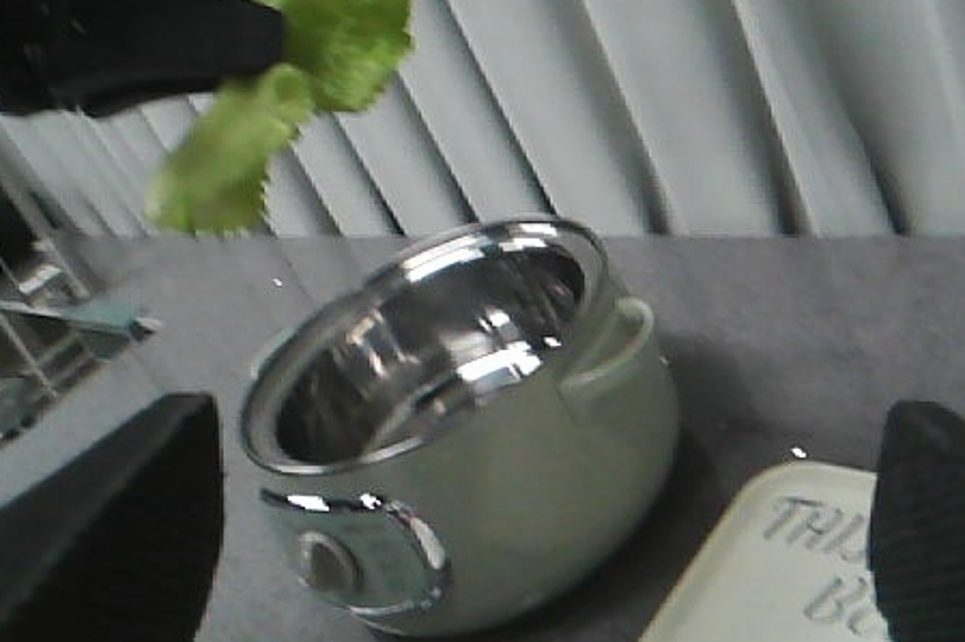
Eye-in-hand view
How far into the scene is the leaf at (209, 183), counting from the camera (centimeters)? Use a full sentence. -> Measured from the camera, the leaf at (209, 183) is 36.3 centimeters away.
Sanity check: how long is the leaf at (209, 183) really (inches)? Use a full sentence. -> The estimated length of the leaf at (209, 183) is 2.7 inches.
